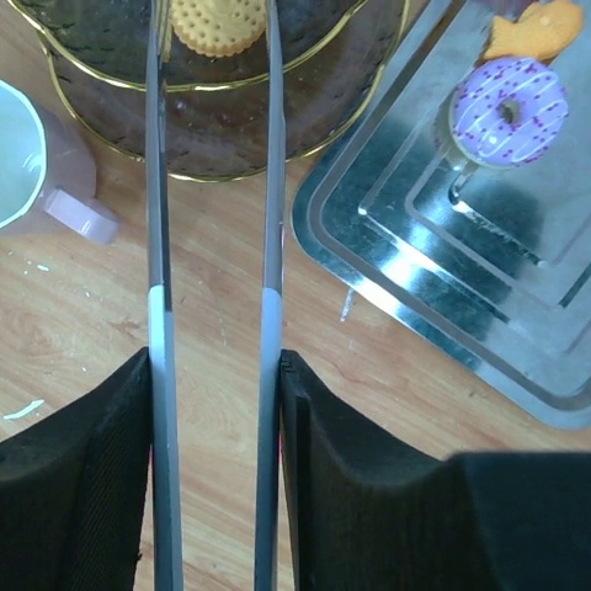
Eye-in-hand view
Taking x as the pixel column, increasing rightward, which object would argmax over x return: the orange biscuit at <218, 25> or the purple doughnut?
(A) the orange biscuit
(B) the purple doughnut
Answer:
B
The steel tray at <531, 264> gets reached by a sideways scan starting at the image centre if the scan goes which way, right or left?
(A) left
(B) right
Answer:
B
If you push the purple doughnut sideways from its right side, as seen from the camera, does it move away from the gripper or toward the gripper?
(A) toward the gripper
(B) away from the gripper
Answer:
A
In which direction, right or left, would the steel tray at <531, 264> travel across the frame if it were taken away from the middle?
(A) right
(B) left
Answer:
A
